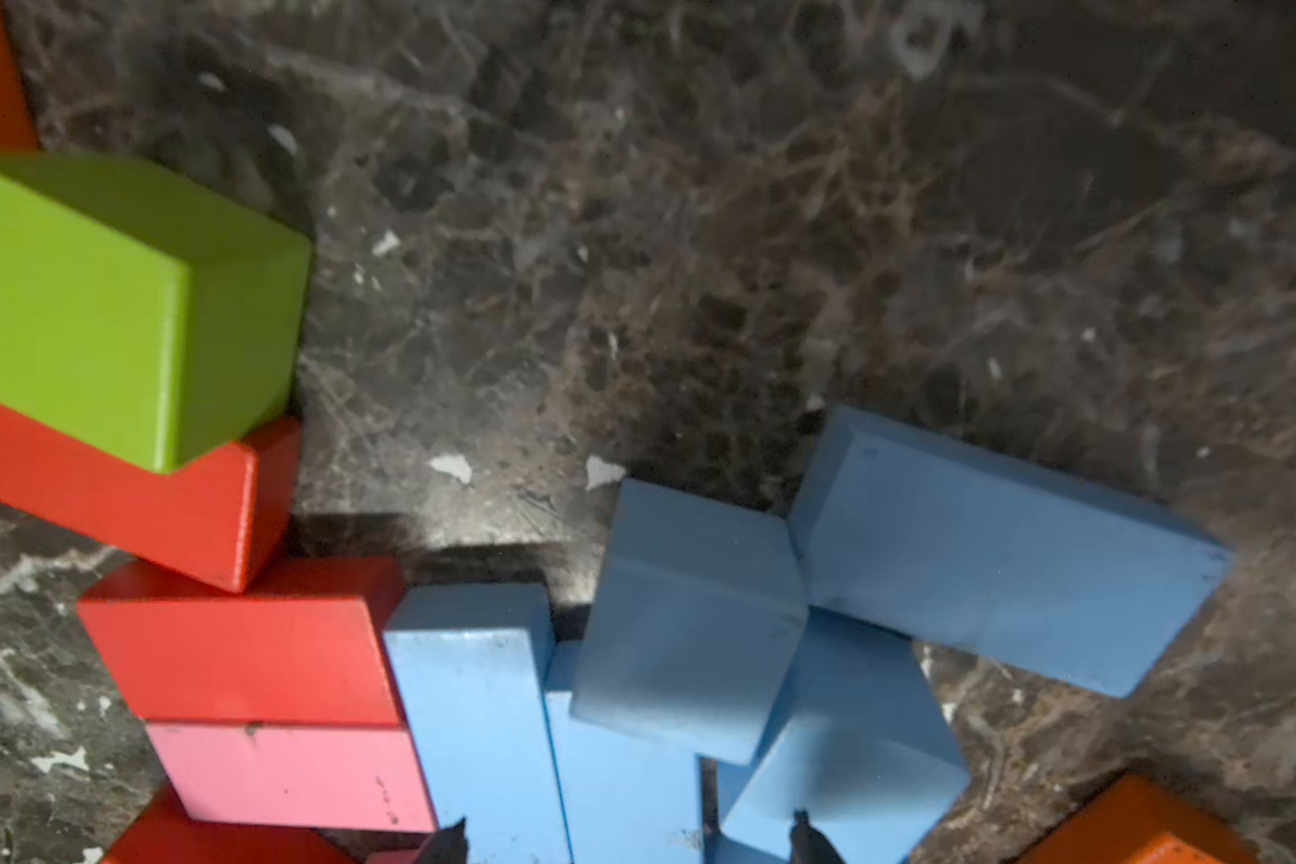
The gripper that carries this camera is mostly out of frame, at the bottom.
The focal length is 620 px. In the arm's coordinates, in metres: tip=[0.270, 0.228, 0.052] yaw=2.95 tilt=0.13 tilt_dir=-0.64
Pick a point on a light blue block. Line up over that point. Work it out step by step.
Light blue block: at (699, 610)
Where the gripper would land: (641, 728)
Offset right in the image ≈ 0.009 m
Offset up in the image ≈ 0.035 m
Image right, in the arm's axes = (cos(yaw), sin(yaw)) = (cos(2.95), sin(2.95)) = (-0.982, 0.190)
Image up, in the arm's axes = (-sin(yaw), cos(yaw)) = (-0.190, -0.982)
Move = offset right * image right + offset up * image up = 0.009 * (-0.982, 0.190) + 0.035 * (-0.190, -0.982) = (-0.015, -0.033) m
Goal = tip + move = (0.270, 0.228) + (-0.015, -0.033) = (0.255, 0.195) m
Distance to move = sqrt((-0.015)^2 + (-0.033)^2) = 0.036 m
Already lined up (within 0.02 m)? 0.036 >= 0.02, so no
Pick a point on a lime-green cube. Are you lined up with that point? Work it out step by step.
Lime-green cube: at (132, 286)
Where the gripper would land: (641, 728)
Offset right in the image ≈ -0.065 m
Offset up in the image ≈ 0.076 m
Image right, in the arm's axes = (cos(yaw), sin(yaw)) = (cos(2.95), sin(2.95)) = (-0.982, 0.190)
Image up, in the arm's axes = (-sin(yaw), cos(yaw)) = (-0.190, -0.982)
Move = offset right * image right + offset up * image up = -0.065 * (-0.982, 0.190) + 0.076 * (-0.190, -0.982) = (0.049, -0.087) m
Goal = tip + move = (0.270, 0.228) + (0.049, -0.087) = (0.319, 0.141) m
Distance to move = sqrt(0.049^2 + (-0.087)^2) = 0.100 m
Lined up (within 0.02 m)? 0.100 >= 0.02, so no
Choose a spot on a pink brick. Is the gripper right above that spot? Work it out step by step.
Pink brick: at (249, 772)
Where the gripper would land: (641, 728)
Offset right in the image ≈ -0.085 m
Offset up in the image ≈ -0.022 m
Image right, in the arm's axes = (cos(yaw), sin(yaw)) = (cos(2.95), sin(2.95)) = (-0.982, 0.190)
Image up, in the arm's axes = (-sin(yaw), cos(yaw)) = (-0.190, -0.982)
Move = offset right * image right + offset up * image up = -0.085 * (-0.982, 0.190) + (-0.022) * (-0.190, -0.982) = (0.088, 0.005) m
Goal = tip + move = (0.270, 0.228) + (0.088, 0.005) = (0.358, 0.233) m
Distance to move = sqrt(0.088^2 + 0.005^2) = 0.088 m
Lined up (within 0.02 m)? 0.088 >= 0.02, so no
